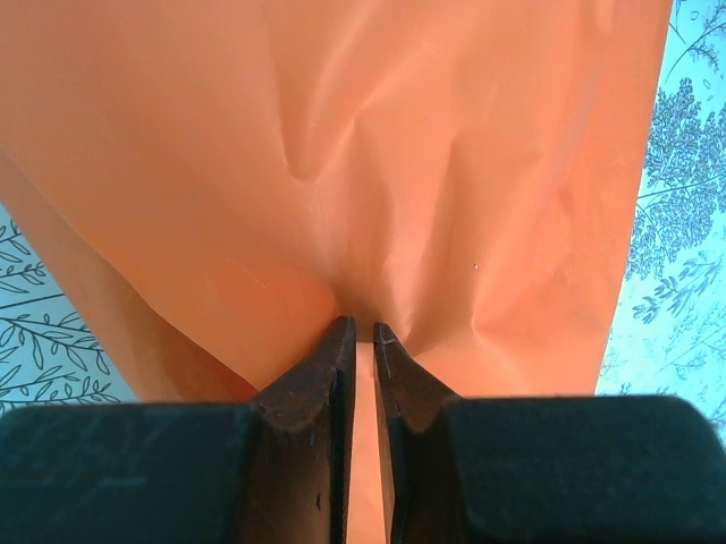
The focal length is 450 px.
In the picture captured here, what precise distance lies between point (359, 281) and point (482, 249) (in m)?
0.052

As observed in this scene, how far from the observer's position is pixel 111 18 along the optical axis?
0.101 meters

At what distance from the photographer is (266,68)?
0.389ft

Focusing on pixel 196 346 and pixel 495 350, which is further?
pixel 495 350

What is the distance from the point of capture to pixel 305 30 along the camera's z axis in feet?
0.397

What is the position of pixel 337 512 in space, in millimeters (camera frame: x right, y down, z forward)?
(-5, 54, 98)

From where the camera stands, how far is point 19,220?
0.328 ft

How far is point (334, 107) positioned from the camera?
0.429 feet

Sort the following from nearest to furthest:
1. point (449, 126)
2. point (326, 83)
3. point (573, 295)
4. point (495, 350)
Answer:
1. point (326, 83)
2. point (449, 126)
3. point (495, 350)
4. point (573, 295)

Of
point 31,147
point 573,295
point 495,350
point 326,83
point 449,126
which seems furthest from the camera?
point 573,295

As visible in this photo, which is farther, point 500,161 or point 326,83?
point 500,161

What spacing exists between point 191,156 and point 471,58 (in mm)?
100

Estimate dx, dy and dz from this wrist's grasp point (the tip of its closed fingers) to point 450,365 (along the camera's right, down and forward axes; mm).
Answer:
(35, 17, 23)

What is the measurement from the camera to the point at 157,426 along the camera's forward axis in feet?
0.108

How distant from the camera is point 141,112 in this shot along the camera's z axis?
4.26 inches

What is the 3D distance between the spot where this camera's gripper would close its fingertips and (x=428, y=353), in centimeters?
3.3

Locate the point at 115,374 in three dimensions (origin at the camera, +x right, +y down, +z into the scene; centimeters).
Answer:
(-6.5, 2.7, 11.8)

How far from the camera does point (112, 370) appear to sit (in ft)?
0.385

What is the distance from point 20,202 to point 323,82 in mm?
82

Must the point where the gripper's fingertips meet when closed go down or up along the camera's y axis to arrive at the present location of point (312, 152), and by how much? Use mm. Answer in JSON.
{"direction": "up", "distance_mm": 54}

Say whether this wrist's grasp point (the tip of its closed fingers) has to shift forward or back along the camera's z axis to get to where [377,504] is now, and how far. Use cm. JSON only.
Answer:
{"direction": "forward", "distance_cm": 2.4}

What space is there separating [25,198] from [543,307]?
7.47 inches

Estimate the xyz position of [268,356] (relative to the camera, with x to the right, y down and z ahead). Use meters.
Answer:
(-0.027, 0.026, 0.135)

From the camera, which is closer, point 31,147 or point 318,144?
point 31,147

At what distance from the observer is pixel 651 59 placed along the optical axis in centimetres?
20.6

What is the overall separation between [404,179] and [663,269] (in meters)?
0.200

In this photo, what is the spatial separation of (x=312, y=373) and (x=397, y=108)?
0.090 metres
